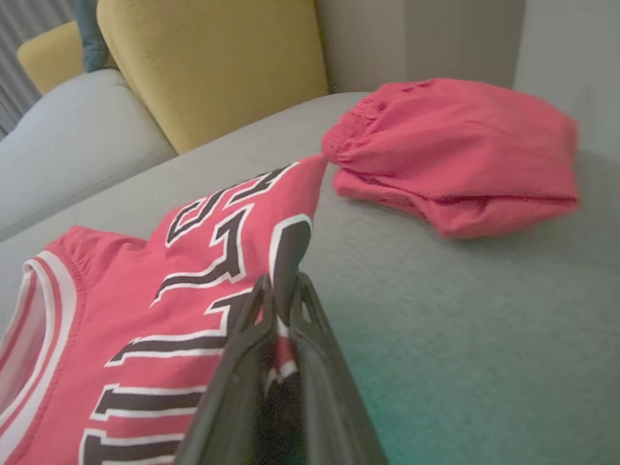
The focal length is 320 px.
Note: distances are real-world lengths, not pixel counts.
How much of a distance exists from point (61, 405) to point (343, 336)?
135mm

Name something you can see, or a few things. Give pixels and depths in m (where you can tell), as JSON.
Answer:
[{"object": "yellow cushion", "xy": [215, 64], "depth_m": 0.504}, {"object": "jersey", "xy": [157, 310]}]

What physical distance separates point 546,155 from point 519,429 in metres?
0.133

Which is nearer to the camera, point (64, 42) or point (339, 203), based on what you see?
point (339, 203)

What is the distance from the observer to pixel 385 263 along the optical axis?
0.677 feet

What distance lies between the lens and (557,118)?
8.54 inches

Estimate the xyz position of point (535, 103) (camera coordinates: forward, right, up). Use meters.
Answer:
(0.226, 0.148, 0.084)

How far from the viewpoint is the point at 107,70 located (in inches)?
74.97

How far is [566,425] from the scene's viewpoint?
0.126 metres

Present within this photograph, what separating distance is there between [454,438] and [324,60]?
621 mm

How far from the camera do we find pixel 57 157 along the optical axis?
2.079 ft

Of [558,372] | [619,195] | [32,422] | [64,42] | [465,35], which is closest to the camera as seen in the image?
[32,422]

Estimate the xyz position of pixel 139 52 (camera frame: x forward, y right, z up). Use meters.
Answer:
(0.475, -0.257, 0.273)

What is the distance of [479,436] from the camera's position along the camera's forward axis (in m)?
0.130

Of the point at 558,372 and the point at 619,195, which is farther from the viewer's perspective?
the point at 619,195

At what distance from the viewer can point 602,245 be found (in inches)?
7.23

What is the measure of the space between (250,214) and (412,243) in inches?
5.48

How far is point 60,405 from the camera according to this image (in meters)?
0.116
